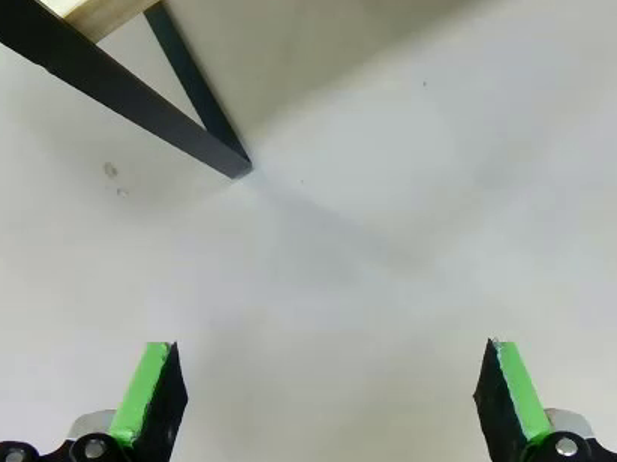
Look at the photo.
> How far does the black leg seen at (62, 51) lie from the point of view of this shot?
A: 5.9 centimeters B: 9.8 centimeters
B
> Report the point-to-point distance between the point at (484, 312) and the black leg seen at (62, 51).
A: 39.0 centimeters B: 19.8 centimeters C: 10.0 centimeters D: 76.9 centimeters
B
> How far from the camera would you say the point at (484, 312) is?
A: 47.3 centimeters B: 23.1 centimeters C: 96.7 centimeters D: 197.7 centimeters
B
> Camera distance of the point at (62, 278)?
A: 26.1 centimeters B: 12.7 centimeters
A
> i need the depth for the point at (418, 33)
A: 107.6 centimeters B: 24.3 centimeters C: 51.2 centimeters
B
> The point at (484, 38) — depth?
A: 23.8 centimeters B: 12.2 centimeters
A
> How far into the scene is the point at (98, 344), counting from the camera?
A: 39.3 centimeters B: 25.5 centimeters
B
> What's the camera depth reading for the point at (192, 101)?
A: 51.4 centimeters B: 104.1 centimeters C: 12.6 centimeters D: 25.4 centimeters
D
